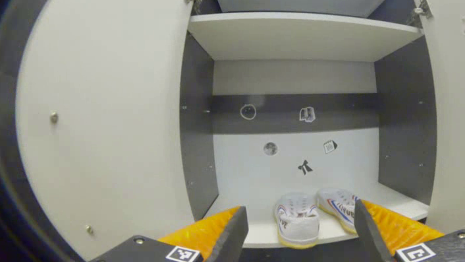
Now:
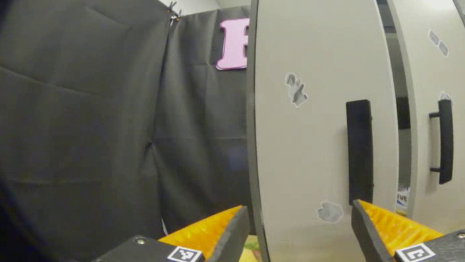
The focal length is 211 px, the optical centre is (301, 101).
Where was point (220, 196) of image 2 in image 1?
hidden
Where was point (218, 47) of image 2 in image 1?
hidden
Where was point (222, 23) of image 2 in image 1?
hidden
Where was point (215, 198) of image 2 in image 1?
hidden
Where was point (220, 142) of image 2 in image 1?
hidden
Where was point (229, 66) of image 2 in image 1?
hidden
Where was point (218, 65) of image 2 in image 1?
hidden
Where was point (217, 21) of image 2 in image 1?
hidden
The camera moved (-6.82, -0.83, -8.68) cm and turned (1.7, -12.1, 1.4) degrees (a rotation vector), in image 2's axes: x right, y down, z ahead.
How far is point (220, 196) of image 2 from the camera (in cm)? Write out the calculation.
Same point in image 1: hidden, so can't triangulate
Depth by eye ≈ 110.9 cm
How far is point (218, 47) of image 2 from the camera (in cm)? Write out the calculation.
Same point in image 1: hidden, so can't triangulate
Depth by eye ≈ 139.7 cm
